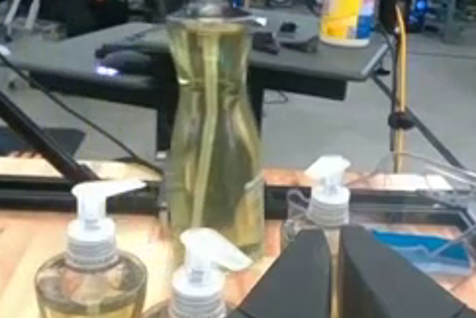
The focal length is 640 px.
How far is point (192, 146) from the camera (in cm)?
47.6
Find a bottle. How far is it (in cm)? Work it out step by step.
Pixel: (91, 281)
Edges: (36, 283), (145, 283)
Size in the image = 145 − 36 = 109 px
Real size ≈ 6.0 cm
Distance from the camera = focal length × real size ÷ size in the image = 640 × 6.0 ÷ 109 = 35.2 cm
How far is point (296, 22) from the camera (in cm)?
148.1
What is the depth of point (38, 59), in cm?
135.9
